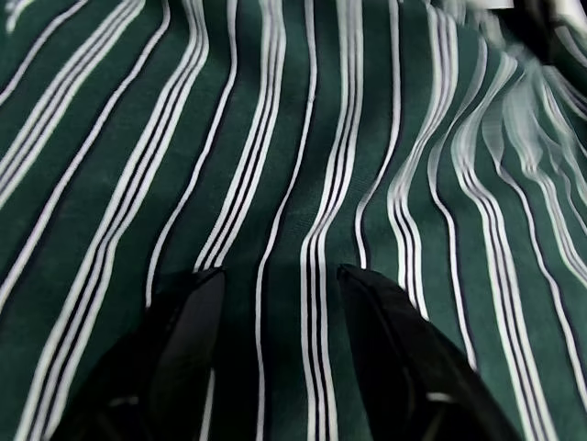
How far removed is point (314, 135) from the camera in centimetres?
13.0

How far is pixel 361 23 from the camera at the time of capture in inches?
5.25

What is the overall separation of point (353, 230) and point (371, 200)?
0.02m

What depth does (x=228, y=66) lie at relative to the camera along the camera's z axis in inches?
5.08

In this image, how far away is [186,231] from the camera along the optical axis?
108 mm

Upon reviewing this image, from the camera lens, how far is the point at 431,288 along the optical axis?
12.5cm

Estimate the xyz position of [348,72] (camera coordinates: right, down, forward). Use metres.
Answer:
(0.028, -0.081, 0.135)

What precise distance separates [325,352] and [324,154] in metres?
0.09

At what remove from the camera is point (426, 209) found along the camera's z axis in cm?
13.5

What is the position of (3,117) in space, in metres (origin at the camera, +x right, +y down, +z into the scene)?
(-0.105, -0.045, 0.099)

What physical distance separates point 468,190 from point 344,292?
9.8 cm

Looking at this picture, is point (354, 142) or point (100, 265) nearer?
point (100, 265)

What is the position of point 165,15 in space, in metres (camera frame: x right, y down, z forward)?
(-0.057, -0.102, 0.126)

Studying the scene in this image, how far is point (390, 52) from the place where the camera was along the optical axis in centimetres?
13.4

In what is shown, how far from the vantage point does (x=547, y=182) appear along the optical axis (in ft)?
0.51

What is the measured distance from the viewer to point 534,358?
0.398 feet

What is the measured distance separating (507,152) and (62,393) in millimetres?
227

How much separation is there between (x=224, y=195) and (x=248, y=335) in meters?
0.06

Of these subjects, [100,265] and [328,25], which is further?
[328,25]
